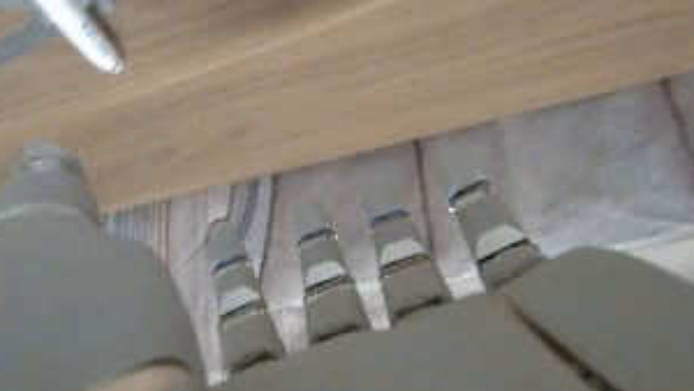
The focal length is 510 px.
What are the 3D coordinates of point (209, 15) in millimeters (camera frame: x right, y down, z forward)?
(-89, -105, 320)

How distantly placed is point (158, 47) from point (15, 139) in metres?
0.208

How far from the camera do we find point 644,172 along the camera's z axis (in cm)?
39.8

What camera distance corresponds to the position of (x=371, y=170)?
50.0cm

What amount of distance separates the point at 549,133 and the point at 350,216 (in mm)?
176

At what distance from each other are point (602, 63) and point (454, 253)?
16.2 cm

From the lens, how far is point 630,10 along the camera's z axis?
349 millimetres

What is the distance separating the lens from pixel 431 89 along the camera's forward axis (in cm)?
41.2

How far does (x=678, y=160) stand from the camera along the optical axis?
1.284 ft

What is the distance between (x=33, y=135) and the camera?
1.420 ft

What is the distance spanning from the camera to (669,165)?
0.393m

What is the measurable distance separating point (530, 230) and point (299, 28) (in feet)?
0.733

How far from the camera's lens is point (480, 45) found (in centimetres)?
36.7

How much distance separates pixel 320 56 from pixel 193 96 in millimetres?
110

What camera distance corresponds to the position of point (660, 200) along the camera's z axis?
387 millimetres

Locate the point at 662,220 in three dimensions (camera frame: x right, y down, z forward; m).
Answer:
(0.207, 0.016, 0.382)

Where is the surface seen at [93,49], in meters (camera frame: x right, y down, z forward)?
(-0.161, -0.085, 0.306)
